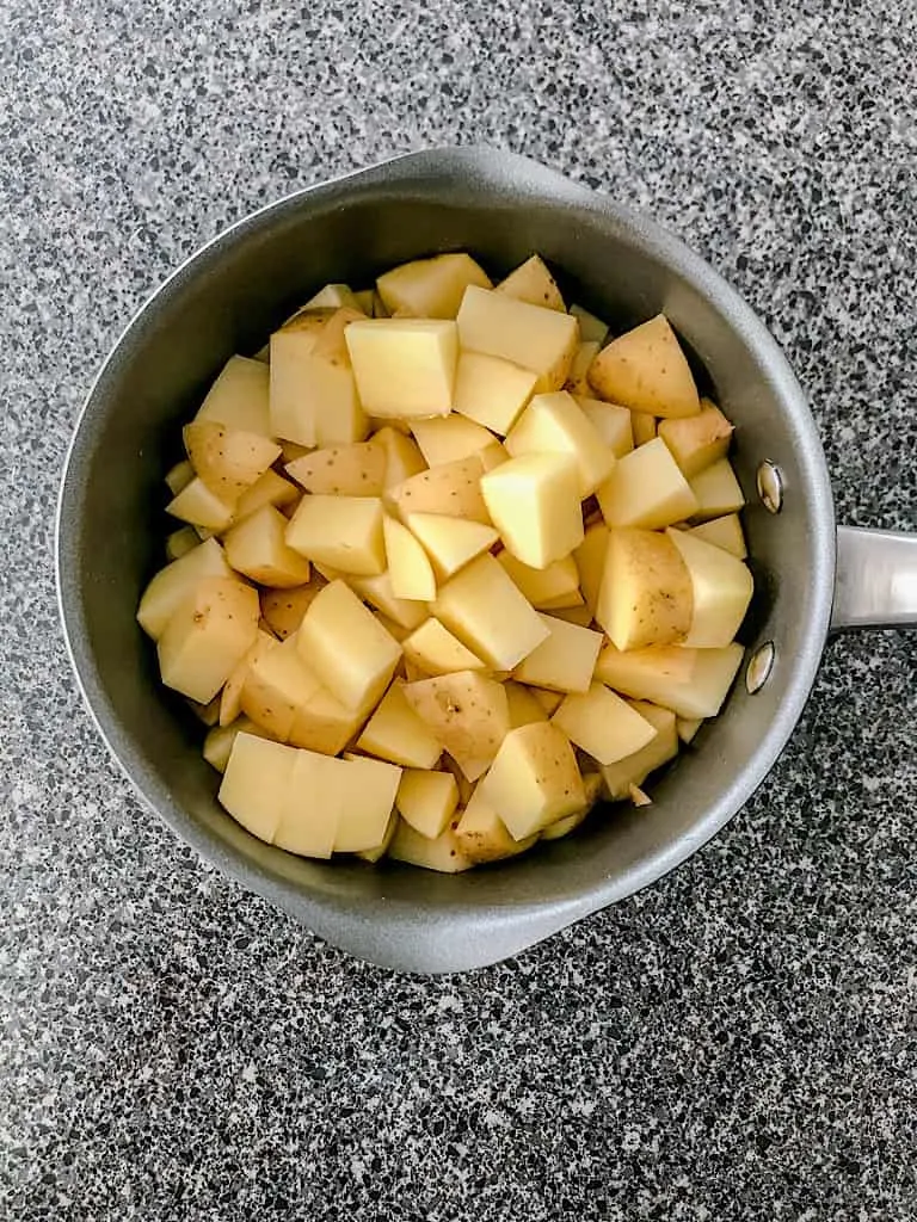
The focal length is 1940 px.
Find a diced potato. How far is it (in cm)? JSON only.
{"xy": [348, 647], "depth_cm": 46.9}
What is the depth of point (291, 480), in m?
0.491
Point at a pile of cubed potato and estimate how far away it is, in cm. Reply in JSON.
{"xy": [451, 566], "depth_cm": 46.8}
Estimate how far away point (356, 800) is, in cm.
47.7
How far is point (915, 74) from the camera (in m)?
0.548
